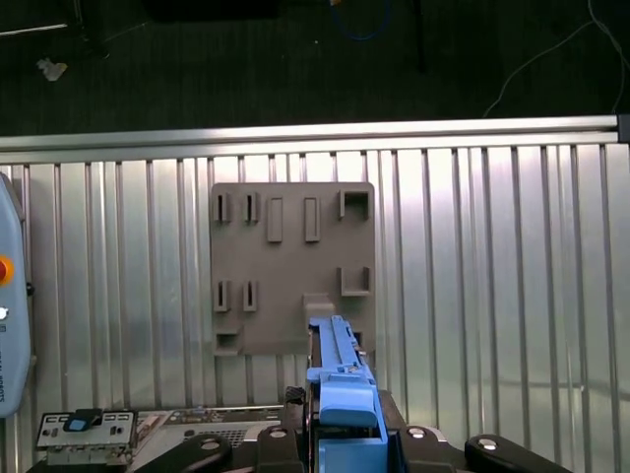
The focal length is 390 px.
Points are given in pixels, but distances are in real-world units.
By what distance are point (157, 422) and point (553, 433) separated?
1.661 ft

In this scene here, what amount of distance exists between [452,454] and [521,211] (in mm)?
480

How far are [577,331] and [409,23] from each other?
1.201m

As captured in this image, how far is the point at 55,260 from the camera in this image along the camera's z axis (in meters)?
0.497

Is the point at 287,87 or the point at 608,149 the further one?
the point at 287,87

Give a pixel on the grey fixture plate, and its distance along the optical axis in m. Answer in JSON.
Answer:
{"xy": [292, 265], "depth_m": 0.491}

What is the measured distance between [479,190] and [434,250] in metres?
0.100

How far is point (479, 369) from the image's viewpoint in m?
0.508

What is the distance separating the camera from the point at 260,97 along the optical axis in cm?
131.8

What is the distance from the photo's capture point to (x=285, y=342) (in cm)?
49.3

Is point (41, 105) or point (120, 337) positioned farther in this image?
point (41, 105)

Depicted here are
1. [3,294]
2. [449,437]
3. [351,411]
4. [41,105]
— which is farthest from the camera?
[41,105]

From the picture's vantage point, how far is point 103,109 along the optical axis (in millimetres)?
1311

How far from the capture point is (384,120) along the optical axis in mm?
1327

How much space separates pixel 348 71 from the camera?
4.349ft

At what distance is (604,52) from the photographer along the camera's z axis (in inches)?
53.78

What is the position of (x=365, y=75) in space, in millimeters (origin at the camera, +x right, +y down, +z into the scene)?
(172, -568, 1327)

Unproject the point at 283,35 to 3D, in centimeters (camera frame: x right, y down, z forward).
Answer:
(-10.7, -70.2, 132.2)
